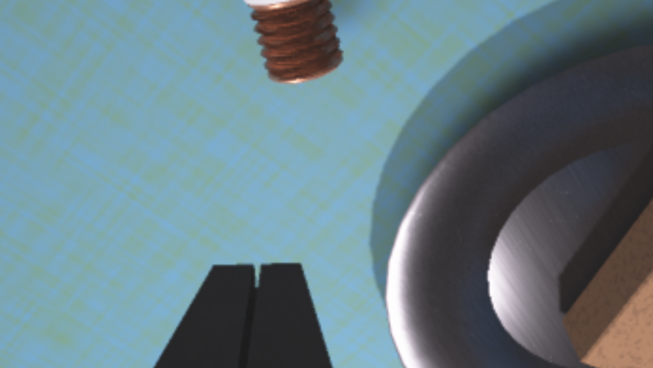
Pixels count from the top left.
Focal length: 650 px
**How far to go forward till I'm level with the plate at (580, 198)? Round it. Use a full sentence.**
Projected onto the approach axis, the distance from the fingertips to the plate at (580, 198) comes to 5 inches.

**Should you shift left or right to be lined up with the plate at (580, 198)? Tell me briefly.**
The plate at (580, 198) lies to the gripper's right.

